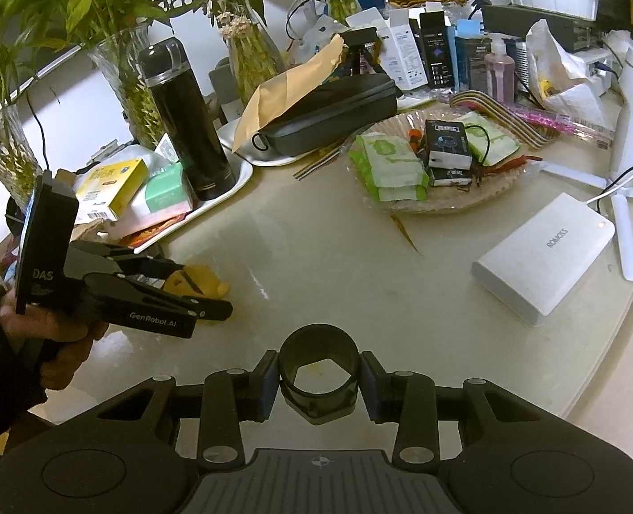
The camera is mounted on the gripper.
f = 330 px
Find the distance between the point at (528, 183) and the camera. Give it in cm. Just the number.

34.1

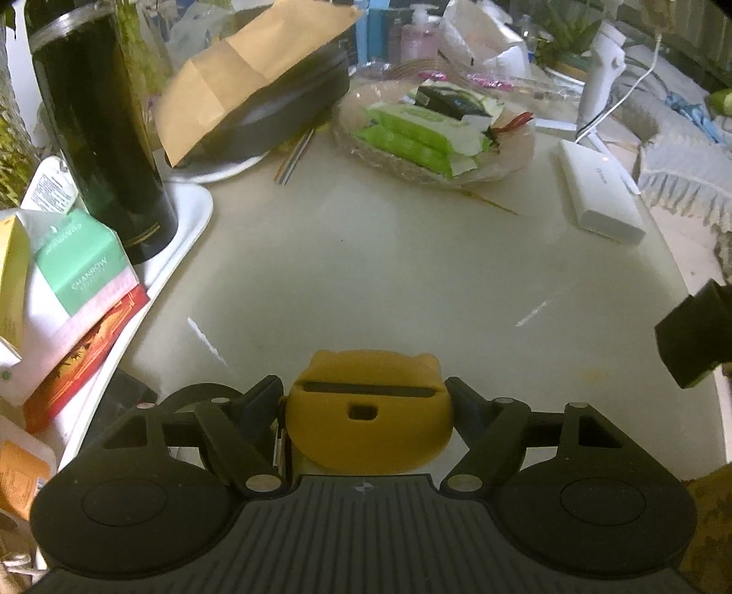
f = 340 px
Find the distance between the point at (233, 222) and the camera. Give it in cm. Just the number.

26.0

